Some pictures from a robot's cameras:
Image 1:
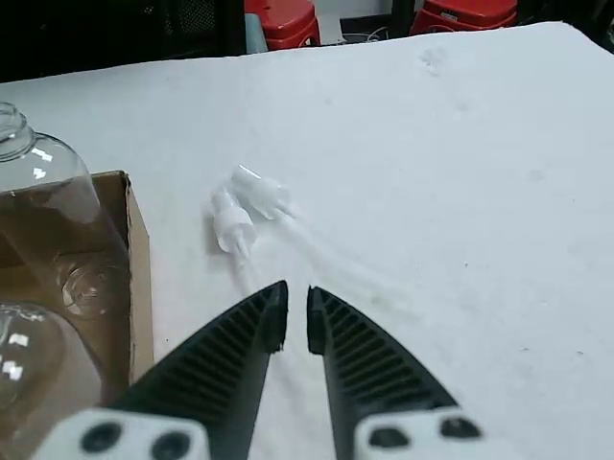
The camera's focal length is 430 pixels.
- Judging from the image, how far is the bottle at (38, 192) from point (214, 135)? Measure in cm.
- 21.2 cm
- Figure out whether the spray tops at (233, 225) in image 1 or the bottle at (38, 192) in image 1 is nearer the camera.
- the bottle
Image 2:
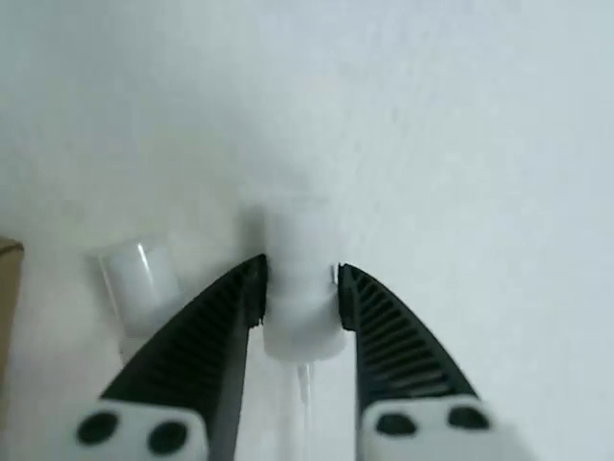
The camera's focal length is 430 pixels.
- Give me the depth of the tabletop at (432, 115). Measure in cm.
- 16.7 cm
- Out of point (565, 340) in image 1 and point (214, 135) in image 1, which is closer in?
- point (565, 340) in image 1
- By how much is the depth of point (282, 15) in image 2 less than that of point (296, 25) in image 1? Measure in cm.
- 114.6 cm
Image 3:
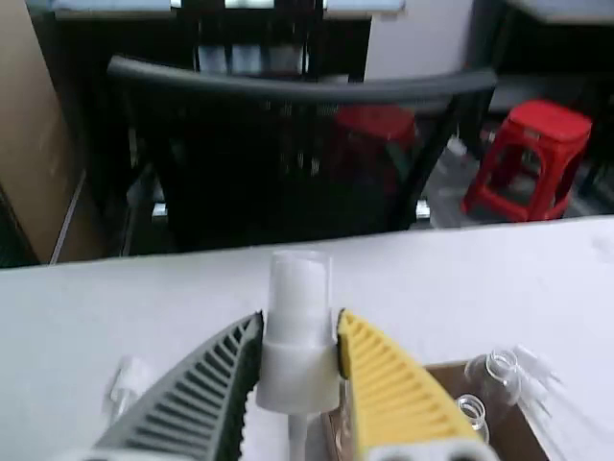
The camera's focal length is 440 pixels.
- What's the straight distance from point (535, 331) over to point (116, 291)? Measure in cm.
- 45.2 cm
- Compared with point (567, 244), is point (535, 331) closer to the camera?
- yes
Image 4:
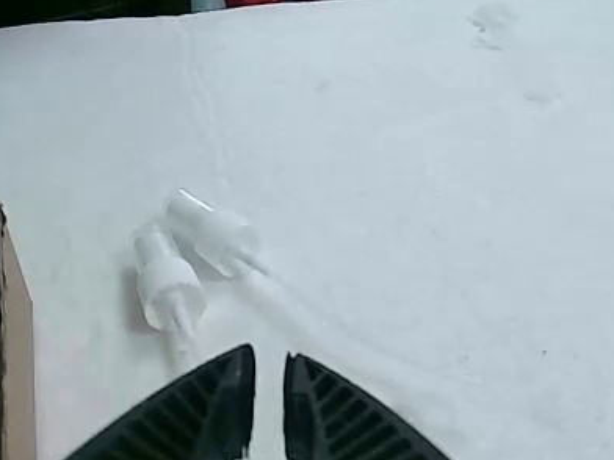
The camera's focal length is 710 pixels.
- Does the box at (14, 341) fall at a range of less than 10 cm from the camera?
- no
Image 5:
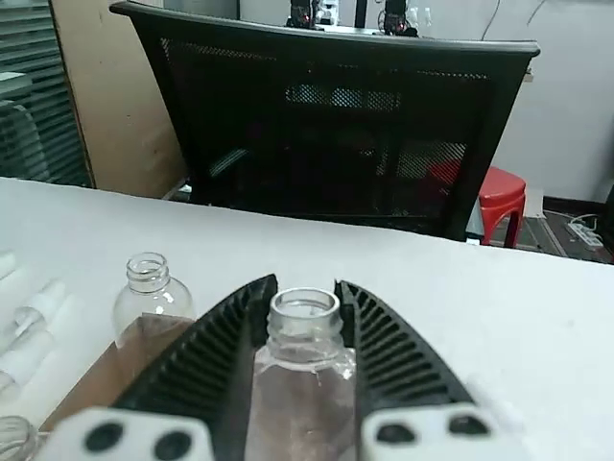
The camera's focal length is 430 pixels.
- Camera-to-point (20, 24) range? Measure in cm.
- 92.0 cm
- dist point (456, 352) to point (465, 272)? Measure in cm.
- 10.9 cm
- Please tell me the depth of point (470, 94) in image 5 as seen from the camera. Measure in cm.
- 50.0 cm
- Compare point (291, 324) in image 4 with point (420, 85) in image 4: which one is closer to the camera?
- point (291, 324) in image 4
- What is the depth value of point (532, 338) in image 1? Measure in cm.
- 24.7 cm
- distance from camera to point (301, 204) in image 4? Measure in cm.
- 34.7 cm
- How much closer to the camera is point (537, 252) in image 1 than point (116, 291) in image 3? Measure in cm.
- 16.9 cm
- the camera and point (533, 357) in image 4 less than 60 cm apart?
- yes
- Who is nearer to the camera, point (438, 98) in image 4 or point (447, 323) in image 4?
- point (447, 323) in image 4
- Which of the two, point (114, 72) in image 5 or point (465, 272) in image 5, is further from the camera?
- point (114, 72) in image 5
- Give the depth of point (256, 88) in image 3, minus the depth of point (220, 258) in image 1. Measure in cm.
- 23.1 cm
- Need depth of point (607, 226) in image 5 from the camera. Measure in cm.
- 172.3 cm
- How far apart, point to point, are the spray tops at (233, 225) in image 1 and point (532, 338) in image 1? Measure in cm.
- 18.7 cm
